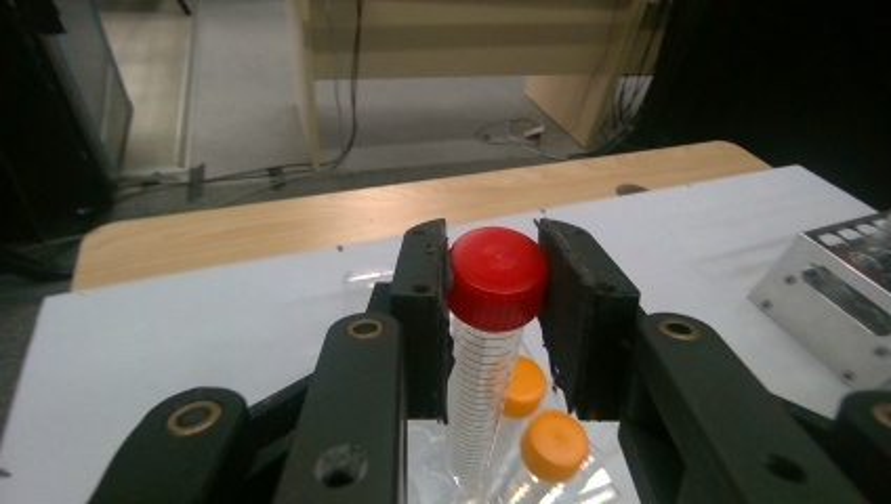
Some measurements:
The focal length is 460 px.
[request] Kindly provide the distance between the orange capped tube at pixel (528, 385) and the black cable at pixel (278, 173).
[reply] About 1.593 m
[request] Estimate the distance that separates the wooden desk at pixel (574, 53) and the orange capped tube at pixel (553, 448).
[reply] About 1.771 m
